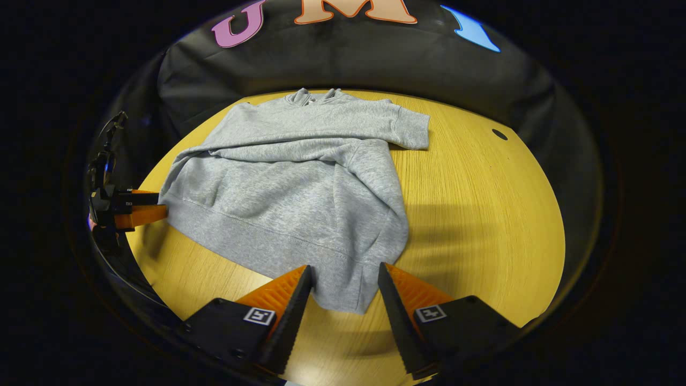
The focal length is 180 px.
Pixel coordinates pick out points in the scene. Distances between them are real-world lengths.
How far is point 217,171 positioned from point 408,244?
29.2cm

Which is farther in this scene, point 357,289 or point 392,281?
point 357,289

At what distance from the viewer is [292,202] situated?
18.7cm

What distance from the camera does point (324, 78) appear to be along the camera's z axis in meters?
0.439

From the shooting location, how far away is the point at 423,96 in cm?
43.0

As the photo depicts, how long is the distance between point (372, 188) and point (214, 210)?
0.205m

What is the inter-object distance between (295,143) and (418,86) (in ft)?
1.551

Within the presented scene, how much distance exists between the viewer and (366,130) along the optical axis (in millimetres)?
235

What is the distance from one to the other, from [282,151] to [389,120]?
0.190m

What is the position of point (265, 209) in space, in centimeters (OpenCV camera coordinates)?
(-8.9, 1.6, 18.2)

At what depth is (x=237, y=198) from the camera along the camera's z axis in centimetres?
18.6

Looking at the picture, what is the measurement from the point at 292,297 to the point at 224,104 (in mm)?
867

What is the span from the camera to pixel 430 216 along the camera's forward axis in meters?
0.174

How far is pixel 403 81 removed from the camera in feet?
1.306

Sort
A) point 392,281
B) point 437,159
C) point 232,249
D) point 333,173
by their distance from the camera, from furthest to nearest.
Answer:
point 437,159 > point 333,173 > point 232,249 > point 392,281

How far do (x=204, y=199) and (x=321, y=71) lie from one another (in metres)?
0.540

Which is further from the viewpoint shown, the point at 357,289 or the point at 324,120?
the point at 324,120

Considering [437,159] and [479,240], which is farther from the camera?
[437,159]

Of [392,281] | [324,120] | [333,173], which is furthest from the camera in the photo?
[324,120]

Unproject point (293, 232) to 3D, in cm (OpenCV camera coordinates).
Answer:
(-5.0, 4.0, 16.5)

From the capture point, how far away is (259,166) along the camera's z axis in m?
0.222

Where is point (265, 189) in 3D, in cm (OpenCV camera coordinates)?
(-9.4, -1.1, 19.2)

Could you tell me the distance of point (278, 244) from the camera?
0.159 meters
